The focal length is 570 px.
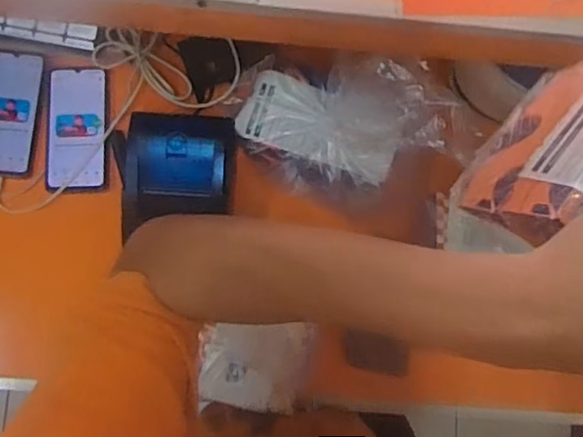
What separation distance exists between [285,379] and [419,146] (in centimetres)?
29.7

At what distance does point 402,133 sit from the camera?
2.088ft

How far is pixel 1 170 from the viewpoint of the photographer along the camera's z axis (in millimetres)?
768

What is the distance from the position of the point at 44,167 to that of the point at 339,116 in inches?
15.73

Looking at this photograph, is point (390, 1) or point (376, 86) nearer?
point (390, 1)

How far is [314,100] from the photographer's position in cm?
66.1

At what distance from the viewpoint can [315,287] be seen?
1.042 ft

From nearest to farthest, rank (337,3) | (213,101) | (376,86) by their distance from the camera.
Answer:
(337,3)
(376,86)
(213,101)

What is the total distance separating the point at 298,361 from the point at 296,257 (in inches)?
13.41

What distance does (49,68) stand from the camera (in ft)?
2.521

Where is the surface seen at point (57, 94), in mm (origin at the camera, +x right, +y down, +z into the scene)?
(-313, -166, 767)

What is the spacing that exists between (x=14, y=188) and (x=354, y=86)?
472 mm

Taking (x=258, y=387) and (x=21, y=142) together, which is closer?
(x=258, y=387)

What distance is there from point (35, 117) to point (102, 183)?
0.130 m

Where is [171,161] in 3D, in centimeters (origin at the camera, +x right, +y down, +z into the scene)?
(-13.9, -6.6, 66.4)

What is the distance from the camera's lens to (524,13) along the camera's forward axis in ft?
1.453

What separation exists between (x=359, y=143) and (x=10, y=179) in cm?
47.2

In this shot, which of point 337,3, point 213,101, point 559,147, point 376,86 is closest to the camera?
point 559,147

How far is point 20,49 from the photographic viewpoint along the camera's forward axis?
76.4 centimetres

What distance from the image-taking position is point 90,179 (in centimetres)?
74.8

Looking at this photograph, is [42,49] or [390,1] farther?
[42,49]

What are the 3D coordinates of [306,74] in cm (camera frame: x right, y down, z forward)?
(1.9, -17.5, 69.4)

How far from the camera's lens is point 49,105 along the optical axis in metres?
0.766
